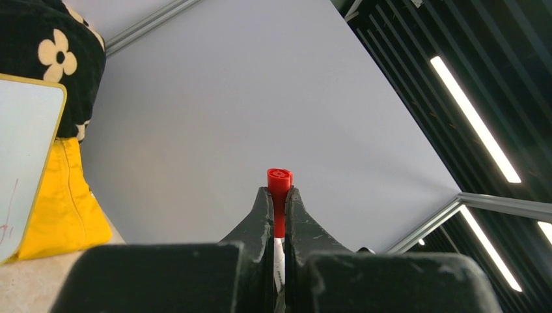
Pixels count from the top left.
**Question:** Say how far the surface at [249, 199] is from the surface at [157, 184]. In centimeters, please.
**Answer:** 28.5 centimeters

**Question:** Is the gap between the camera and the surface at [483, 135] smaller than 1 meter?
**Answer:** No

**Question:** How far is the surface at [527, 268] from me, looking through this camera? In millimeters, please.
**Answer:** 2695 millimeters

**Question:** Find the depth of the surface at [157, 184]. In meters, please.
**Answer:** 0.860 meters

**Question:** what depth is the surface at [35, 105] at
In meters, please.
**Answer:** 0.361 meters

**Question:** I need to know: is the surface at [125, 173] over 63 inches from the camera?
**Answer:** No

